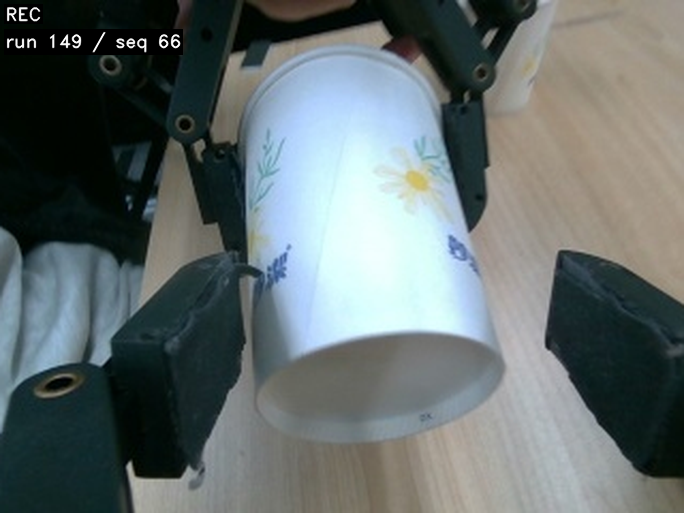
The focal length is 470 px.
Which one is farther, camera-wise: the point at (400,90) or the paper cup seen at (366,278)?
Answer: the point at (400,90)
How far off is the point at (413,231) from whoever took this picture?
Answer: 9.7 cm
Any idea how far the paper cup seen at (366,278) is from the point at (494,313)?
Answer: 16.2 cm
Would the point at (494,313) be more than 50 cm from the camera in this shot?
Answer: no
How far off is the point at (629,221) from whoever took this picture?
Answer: 25.4 cm
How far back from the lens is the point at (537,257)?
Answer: 25.0 cm
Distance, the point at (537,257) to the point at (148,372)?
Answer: 22.8 cm
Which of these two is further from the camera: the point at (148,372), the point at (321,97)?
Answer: the point at (321,97)
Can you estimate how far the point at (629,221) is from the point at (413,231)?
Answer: 21.5 cm
